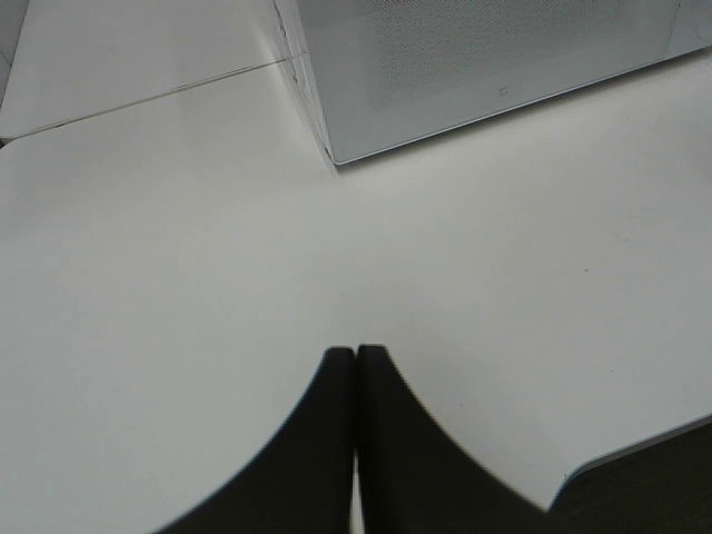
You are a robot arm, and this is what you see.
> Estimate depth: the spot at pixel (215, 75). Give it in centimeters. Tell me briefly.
The spot at pixel (215, 75) appears at a camera distance of 72.7 cm.
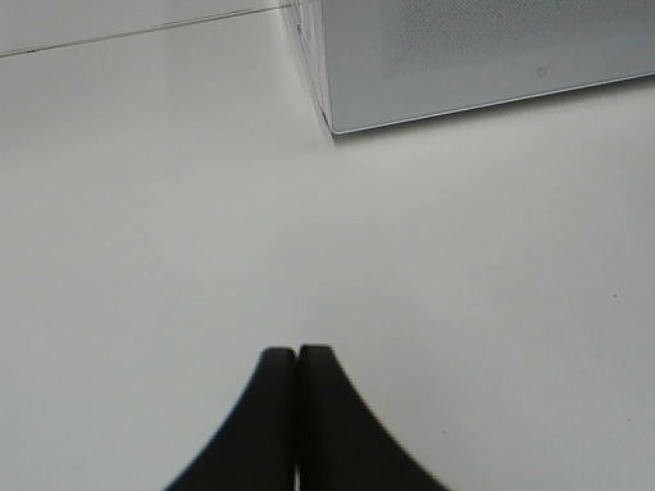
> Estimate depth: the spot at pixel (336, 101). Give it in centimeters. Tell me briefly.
The spot at pixel (336, 101) appears at a camera distance of 51.1 cm.
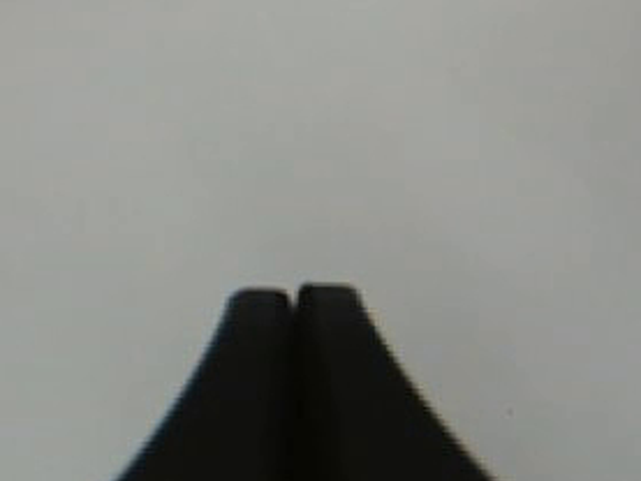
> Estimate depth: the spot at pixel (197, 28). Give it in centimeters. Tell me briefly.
The spot at pixel (197, 28) appears at a camera distance of 50.6 cm.
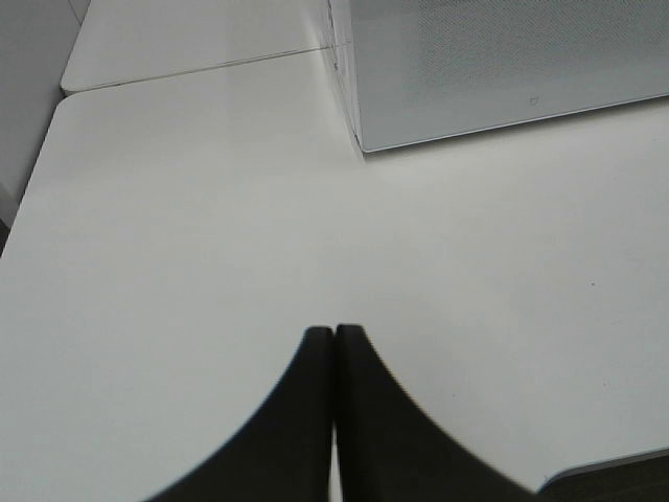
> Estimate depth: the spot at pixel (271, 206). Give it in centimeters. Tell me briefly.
The spot at pixel (271, 206) appears at a camera distance of 52.5 cm.
